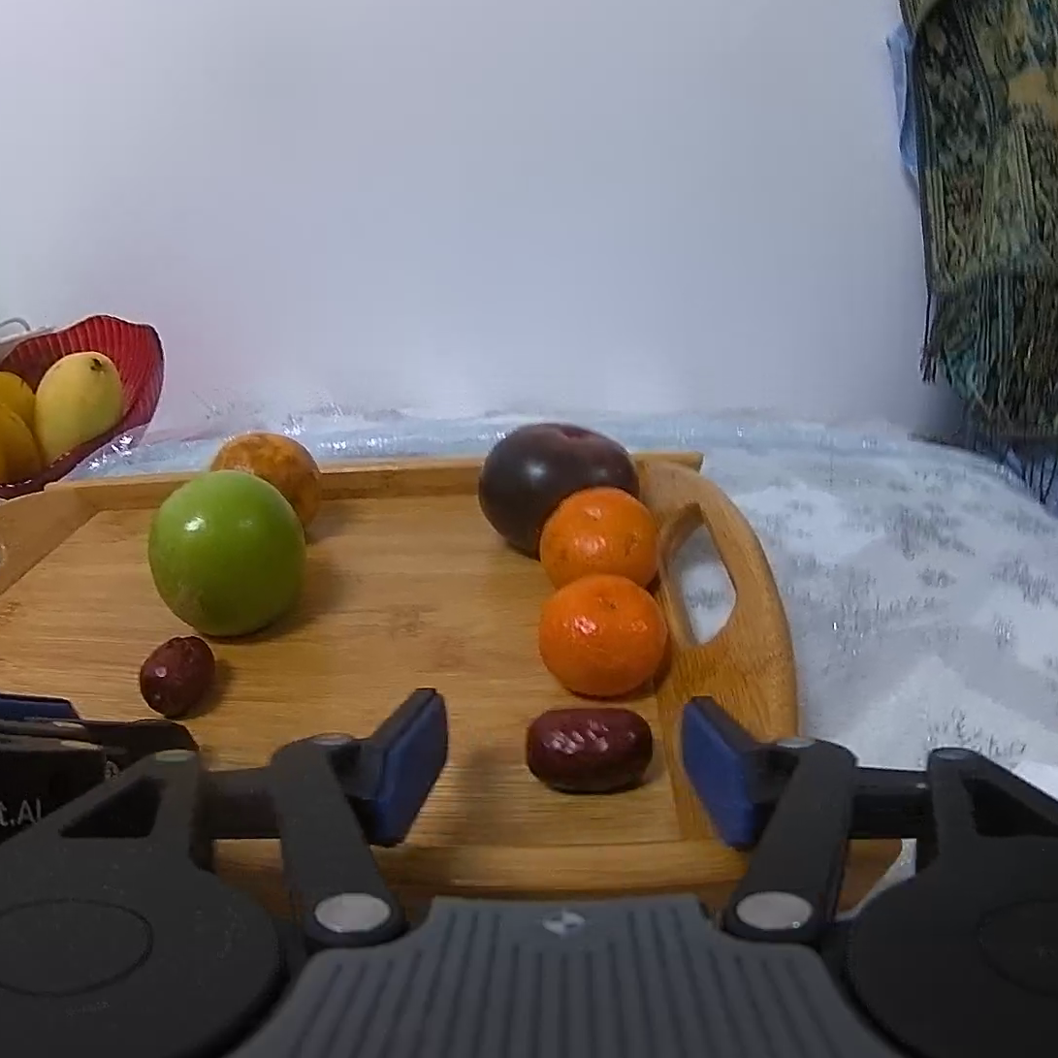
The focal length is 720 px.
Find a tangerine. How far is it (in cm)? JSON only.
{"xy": [604, 628], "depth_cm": 19.9}
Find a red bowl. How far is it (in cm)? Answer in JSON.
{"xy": [136, 348], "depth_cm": 51.9}
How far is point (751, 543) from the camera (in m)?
0.23
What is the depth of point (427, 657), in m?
0.23
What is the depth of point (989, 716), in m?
0.20
